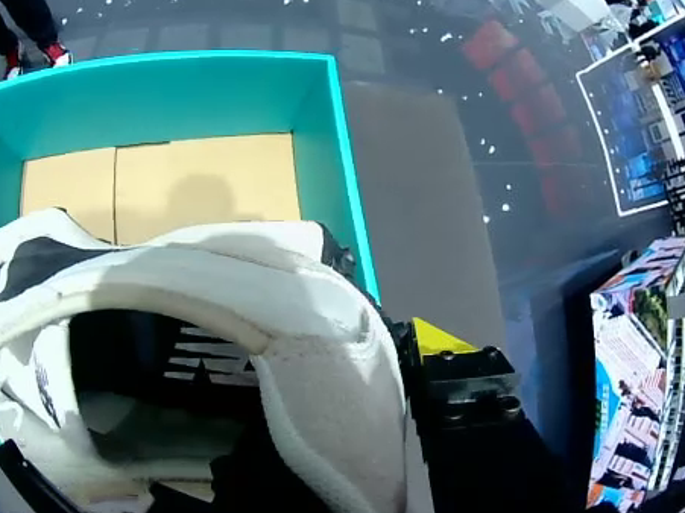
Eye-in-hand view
the point at [169, 59] distance to camera: 18.6 centimeters
the point at [248, 73] distance to camera: 22.7 centimeters
the point at [468, 260] distance to camera: 43.9 centimeters
